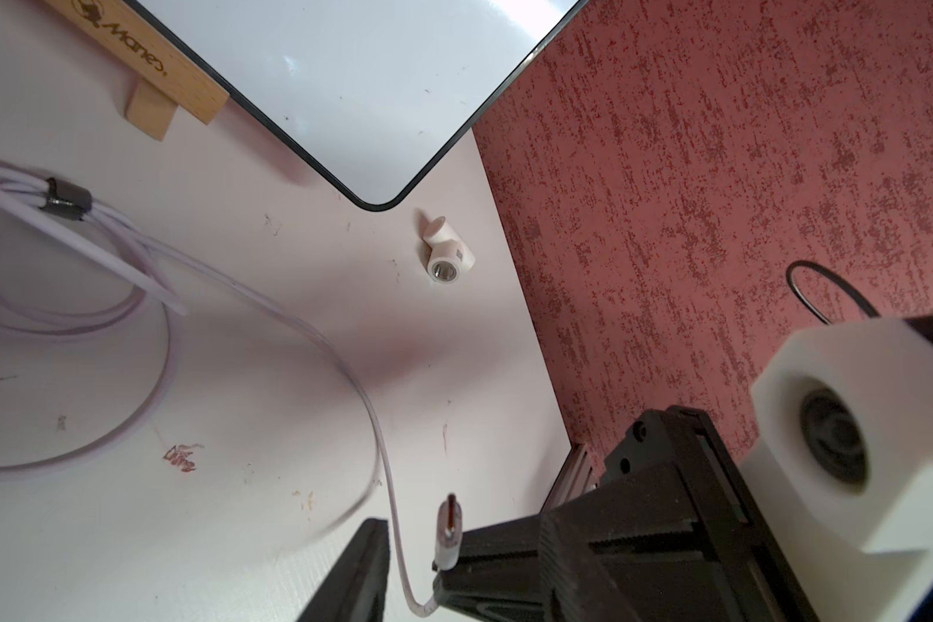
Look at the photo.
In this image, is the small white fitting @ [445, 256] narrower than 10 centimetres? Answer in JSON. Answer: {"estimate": true}
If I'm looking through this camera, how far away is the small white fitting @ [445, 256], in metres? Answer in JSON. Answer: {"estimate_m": 0.438}
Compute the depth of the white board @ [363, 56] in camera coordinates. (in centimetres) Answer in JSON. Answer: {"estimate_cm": 23.9}
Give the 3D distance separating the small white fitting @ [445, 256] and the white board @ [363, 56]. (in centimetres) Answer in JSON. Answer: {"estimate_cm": 22.1}
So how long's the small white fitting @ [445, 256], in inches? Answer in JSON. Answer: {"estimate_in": 2.8}
